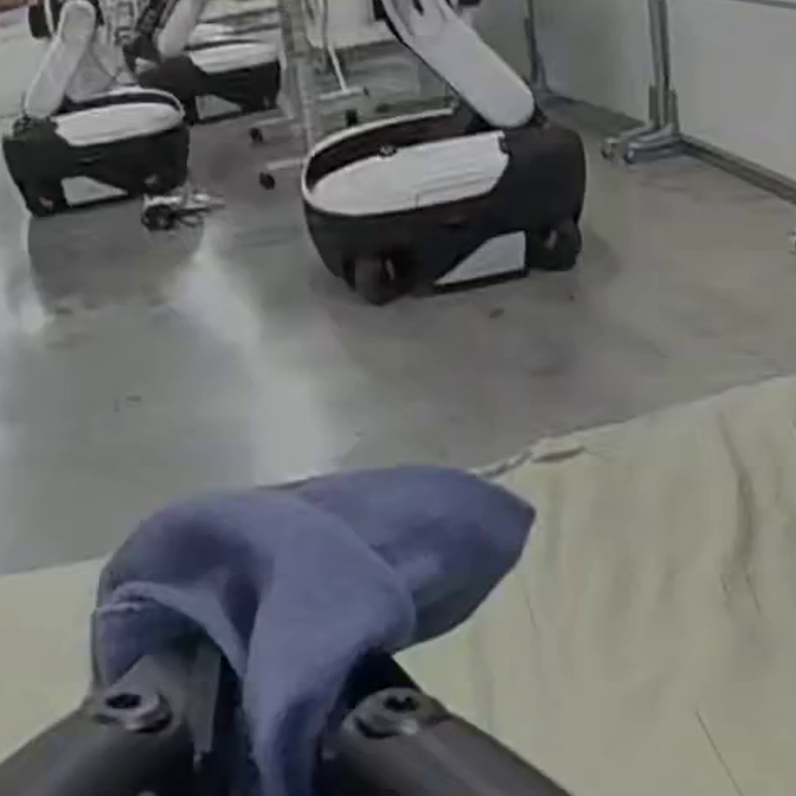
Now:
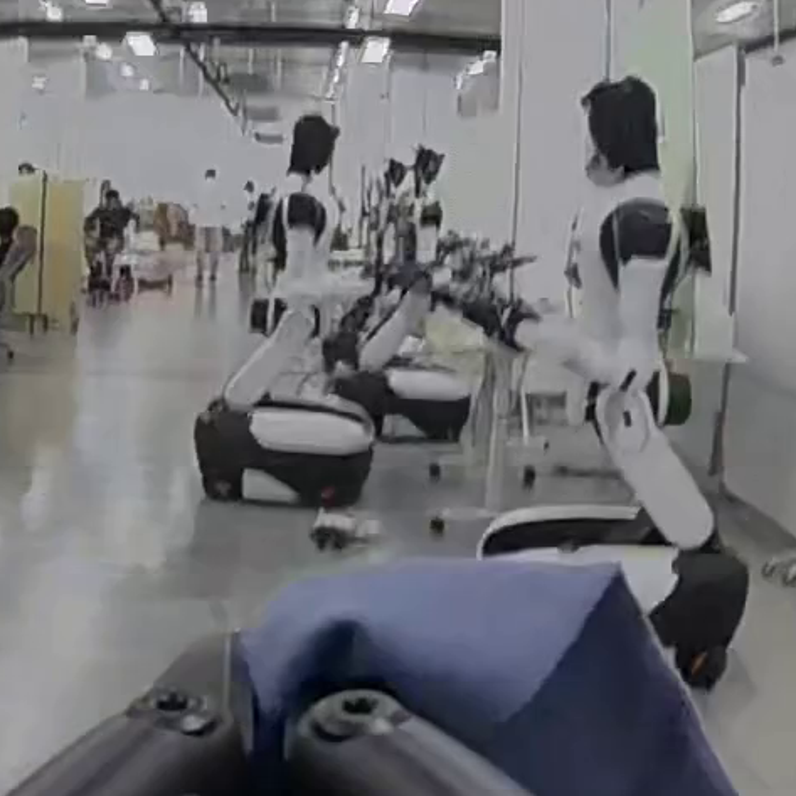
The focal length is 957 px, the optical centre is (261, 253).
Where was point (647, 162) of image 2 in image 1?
out of view
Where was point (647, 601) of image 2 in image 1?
[481, 183]
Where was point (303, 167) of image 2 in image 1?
out of view
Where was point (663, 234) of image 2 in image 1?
out of view
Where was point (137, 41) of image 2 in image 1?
out of view
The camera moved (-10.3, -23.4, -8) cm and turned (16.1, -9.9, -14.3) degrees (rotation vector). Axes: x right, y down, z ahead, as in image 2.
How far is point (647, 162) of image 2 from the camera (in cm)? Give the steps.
Same point in image 1: out of view, so can't triangulate
Depth by eye ≈ 229.8 cm
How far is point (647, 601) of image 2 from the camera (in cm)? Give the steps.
Same point in image 1: (481, 183)
Lens distortion: too large to triangulate
Depth by eye ≈ 210.0 cm
